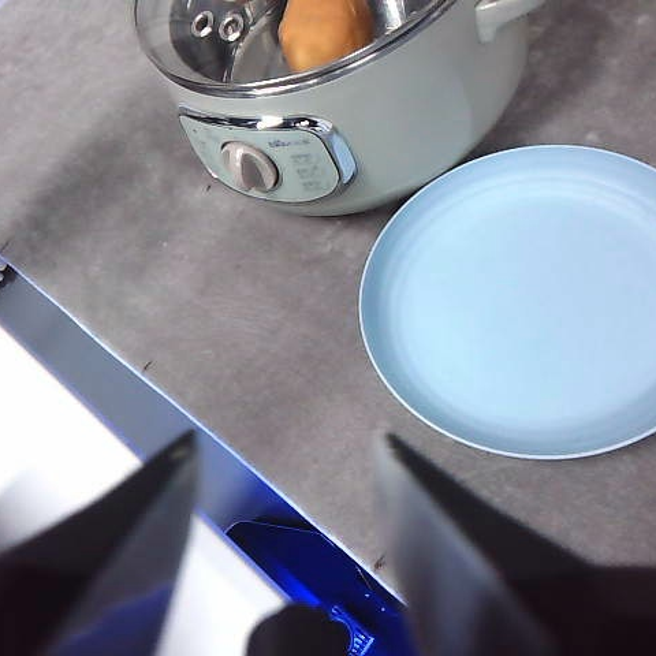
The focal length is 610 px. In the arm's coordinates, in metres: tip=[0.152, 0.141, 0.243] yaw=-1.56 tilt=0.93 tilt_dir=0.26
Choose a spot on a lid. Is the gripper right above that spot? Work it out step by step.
Lid: pixel (215, 47)
Spot straight below the gripper: (421, 584)
Error right in the image ≈ -0.100 m
Error up in the image ≈ 0.351 m
Image right, in the arm's axes = (cos(yaw), sin(yaw)) = (cos(-1.56), sin(-1.56)) = (0.011, -1.000)
Image up, in the arm's axes = (-sin(yaw), cos(yaw)) = (1.000, 0.011)
Move = error right × image right + error up × image up = -0.100 × (0.011, -1.000) + 0.351 × (1.000, 0.011) = (0.350, 0.104) m
Target = tip + move = (0.152, 0.141) + (0.350, 0.104) = (0.502, 0.245) m
Length of the move = √(0.350² + 0.104²) = 0.365 m
Lined up (within 0.02 m)? 0.365 ≥ 0.02, so no
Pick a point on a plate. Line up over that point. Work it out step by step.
Plate: pixel (537, 294)
Spot straight below the gripper: (421, 584)
Error right in the image ≈ 0.086 m
Error up in the image ≈ 0.158 m
Image right, in the arm's axes = (cos(yaw), sin(yaw)) = (cos(-1.56), sin(-1.56)) = (0.011, -1.000)
Image up, in the arm's axes = (-sin(yaw), cos(yaw)) = (1.000, 0.011)
Move = error right × image right + error up × image up = 0.086 × (0.011, -1.000) + 0.158 × (1.000, 0.011) = (0.159, -0.084) m
Target = tip + move = (0.152, 0.141) + (0.159, -0.084) = (0.311, 0.057) m
Length of the move = √(0.159² + (-0.084)²) = 0.180 m
Already lined up (within 0.02 m)? 0.180 ≥ 0.02, so no
